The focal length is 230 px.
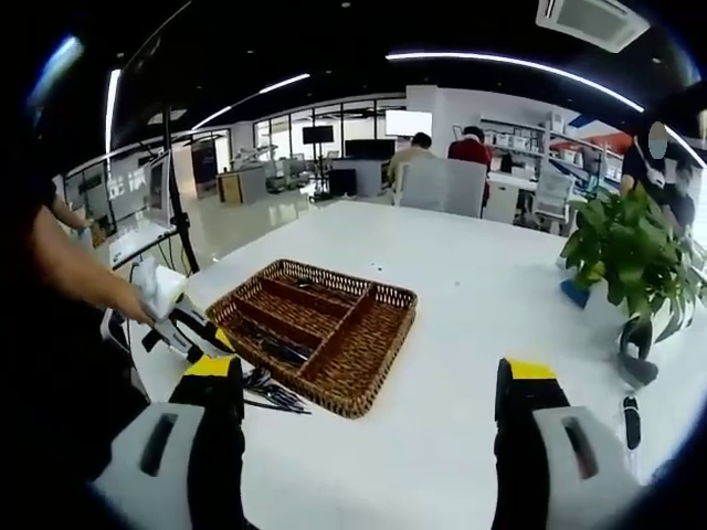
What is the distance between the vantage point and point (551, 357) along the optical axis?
31.4 cm

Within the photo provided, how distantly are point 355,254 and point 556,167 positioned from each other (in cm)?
463.5

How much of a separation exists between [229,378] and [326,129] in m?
4.46

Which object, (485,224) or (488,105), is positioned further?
(488,105)

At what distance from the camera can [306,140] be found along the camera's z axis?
12.453ft

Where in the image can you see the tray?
[377, 303]

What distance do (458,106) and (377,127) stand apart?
208.6 cm

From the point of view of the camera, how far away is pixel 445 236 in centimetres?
84.8

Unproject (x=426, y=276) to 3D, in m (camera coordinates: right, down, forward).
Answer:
(0.163, 0.051, 0.614)

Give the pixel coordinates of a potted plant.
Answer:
[634,261]

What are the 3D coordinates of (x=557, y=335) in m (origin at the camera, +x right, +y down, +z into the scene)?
(0.419, 0.170, 0.363)

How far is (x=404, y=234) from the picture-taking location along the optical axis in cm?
85.8

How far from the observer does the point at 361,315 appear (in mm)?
433

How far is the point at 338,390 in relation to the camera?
0.30 meters

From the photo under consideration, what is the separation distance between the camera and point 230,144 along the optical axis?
212.53 inches

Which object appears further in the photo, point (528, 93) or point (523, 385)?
point (528, 93)

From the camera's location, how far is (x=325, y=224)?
0.94m

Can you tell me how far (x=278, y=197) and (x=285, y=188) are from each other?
1.778ft

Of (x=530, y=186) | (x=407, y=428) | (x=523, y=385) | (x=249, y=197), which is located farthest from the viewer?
(x=249, y=197)
